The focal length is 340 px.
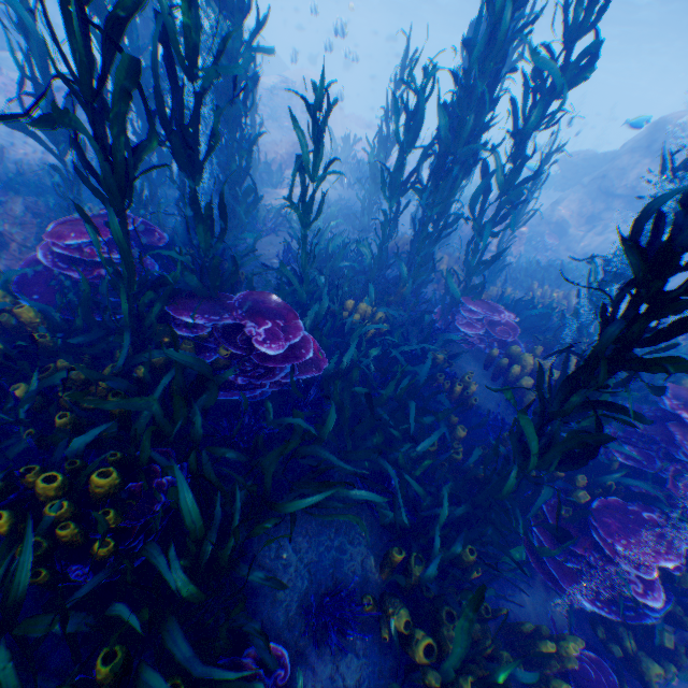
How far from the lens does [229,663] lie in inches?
98.8

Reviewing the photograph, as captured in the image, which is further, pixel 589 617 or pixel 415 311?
pixel 415 311

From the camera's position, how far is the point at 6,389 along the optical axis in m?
2.99

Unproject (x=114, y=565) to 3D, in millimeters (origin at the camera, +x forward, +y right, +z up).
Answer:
(2412, -1609, -1557)

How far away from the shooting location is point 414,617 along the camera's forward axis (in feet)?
11.2

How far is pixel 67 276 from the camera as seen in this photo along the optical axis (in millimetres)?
4191

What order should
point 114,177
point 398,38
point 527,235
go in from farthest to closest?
point 398,38 > point 527,235 > point 114,177

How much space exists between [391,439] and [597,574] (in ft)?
8.48

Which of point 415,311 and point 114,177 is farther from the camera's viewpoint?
point 415,311

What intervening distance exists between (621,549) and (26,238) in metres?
8.98

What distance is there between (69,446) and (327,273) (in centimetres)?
485

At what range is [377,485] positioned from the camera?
3895 mm

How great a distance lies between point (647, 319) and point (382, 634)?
3.37 meters

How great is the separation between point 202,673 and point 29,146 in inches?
585

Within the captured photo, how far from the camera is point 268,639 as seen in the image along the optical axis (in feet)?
8.02

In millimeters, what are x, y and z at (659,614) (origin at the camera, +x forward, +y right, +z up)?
(3699, 3393, -2907)

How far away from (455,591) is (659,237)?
12.2 feet

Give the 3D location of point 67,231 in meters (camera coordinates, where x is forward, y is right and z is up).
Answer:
(3.87, -3.11, 1.26)

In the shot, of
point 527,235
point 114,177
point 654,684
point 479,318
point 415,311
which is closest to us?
point 114,177

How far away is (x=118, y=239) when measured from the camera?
9.06 feet

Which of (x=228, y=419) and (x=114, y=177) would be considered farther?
(x=228, y=419)

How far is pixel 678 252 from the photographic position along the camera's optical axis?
6.81 feet

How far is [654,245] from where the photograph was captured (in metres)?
2.42
